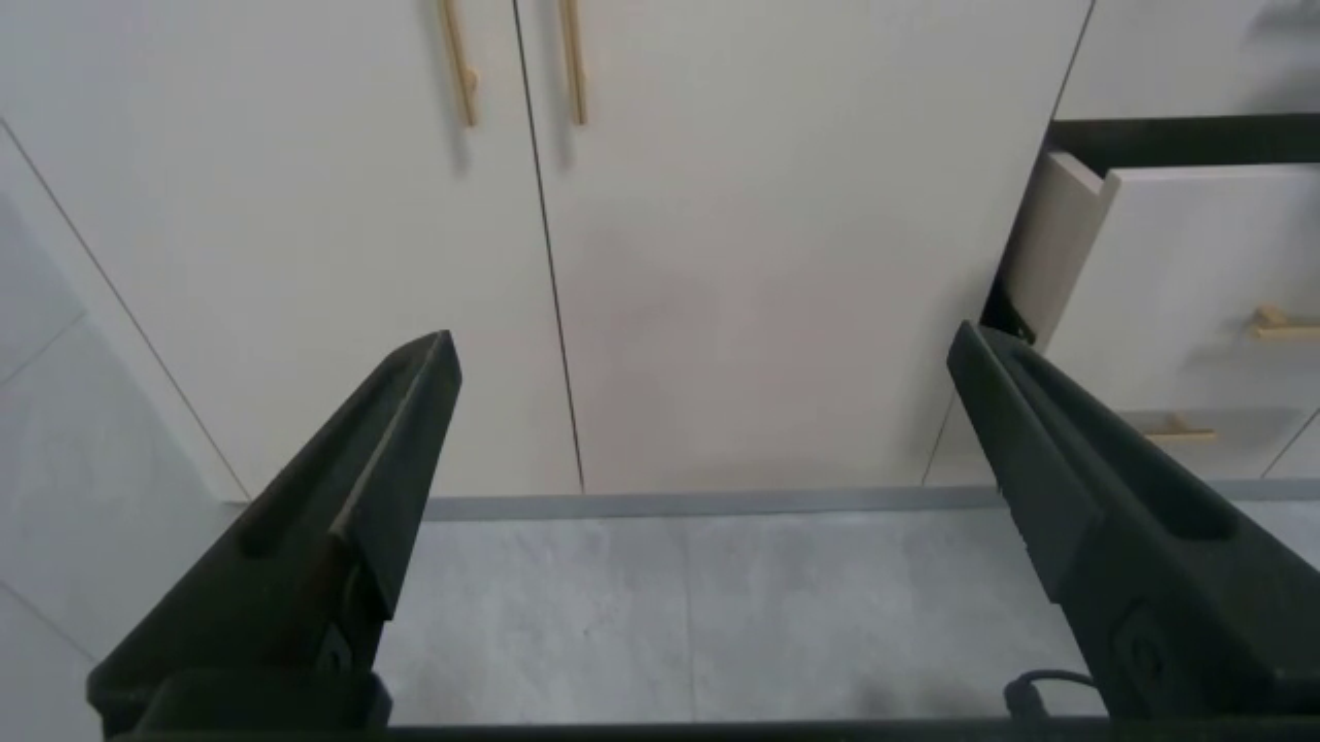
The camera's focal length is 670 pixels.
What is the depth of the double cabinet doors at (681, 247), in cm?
56.8
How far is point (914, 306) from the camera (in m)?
0.61
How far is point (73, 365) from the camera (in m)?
0.59
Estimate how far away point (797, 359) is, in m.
0.65
